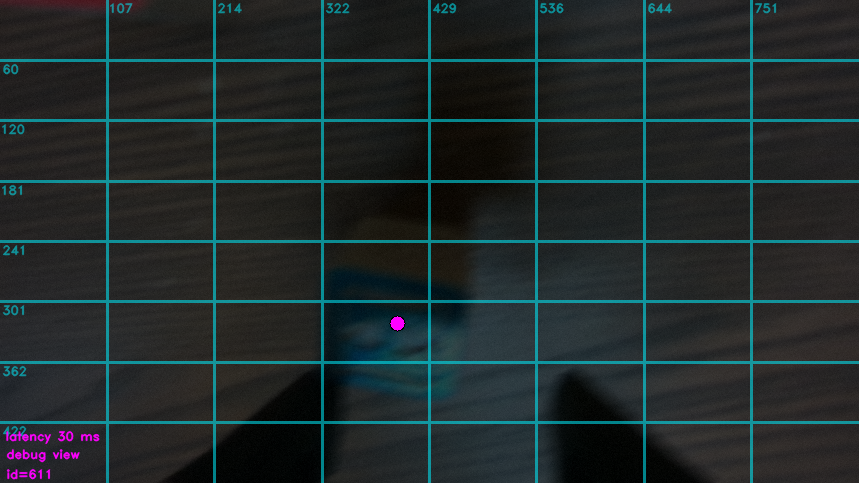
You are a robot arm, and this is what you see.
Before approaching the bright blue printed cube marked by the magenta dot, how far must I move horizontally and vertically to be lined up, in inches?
left 0.2 in and up 0.8 in

